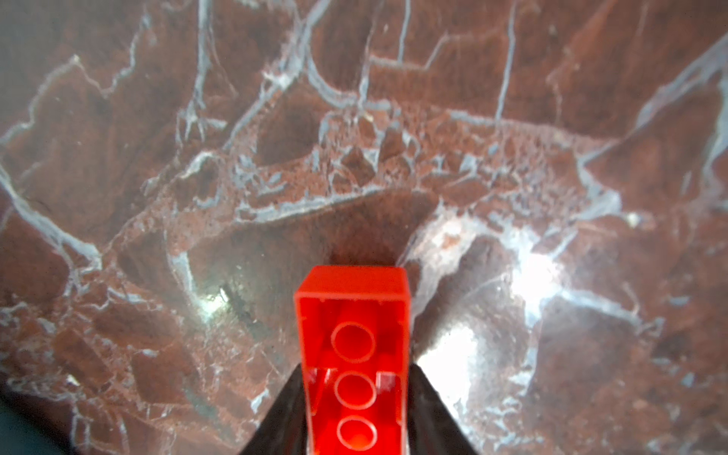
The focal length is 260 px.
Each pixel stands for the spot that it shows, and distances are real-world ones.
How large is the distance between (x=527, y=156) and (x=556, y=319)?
2.12 inches

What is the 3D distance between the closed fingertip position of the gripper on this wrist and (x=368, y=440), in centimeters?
1.9

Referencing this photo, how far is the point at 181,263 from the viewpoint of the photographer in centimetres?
10.3

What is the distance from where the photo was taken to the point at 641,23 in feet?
0.22

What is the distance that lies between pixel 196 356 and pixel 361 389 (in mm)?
78

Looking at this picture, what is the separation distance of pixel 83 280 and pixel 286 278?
92 mm

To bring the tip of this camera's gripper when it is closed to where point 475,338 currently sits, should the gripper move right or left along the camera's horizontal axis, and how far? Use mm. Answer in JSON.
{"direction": "right", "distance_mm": 45}

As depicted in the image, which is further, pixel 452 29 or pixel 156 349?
pixel 156 349

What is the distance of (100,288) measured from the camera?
0.11m

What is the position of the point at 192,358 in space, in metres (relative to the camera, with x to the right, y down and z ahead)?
(-0.072, 0.054, 0.114)

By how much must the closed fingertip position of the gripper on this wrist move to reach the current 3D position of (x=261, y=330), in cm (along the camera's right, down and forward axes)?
(-3.7, -1.1, 1.1)

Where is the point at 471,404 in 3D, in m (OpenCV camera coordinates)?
(0.046, 0.064, 0.101)

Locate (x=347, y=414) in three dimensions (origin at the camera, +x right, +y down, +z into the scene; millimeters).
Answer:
(-2, 58, 86)

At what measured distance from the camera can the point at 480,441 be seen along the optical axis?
0.343 feet

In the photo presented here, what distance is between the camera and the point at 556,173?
7.7 cm

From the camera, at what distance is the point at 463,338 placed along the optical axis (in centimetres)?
9.4

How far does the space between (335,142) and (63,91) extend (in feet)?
0.33

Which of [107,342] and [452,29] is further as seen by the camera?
[107,342]

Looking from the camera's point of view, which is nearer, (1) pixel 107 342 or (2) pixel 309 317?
(2) pixel 309 317

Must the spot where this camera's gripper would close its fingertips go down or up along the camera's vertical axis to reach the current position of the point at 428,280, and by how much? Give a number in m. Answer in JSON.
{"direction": "up", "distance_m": 0.034}

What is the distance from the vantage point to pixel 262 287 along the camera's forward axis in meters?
0.10

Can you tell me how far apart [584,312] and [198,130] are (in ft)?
0.47

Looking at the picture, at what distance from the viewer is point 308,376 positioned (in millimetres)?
78

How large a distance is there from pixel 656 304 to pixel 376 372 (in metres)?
0.09

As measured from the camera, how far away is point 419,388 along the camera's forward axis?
0.250 feet
